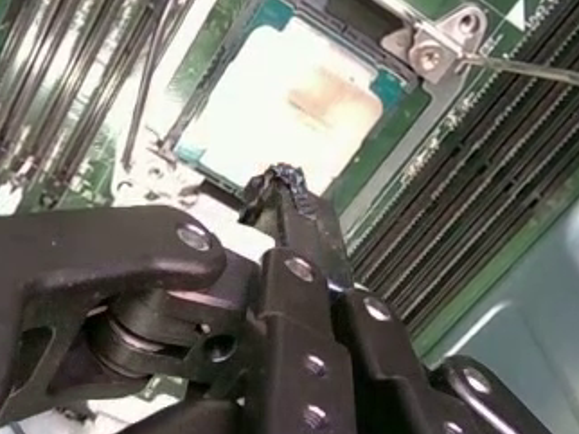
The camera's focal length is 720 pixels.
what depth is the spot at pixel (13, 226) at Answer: ~9.3 centimeters
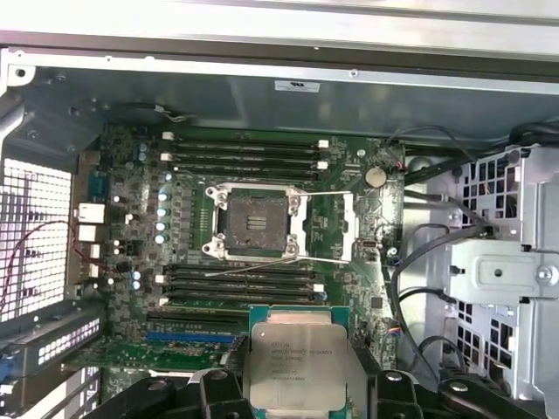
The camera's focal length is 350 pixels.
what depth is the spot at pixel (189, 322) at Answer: ~33.6 centimeters
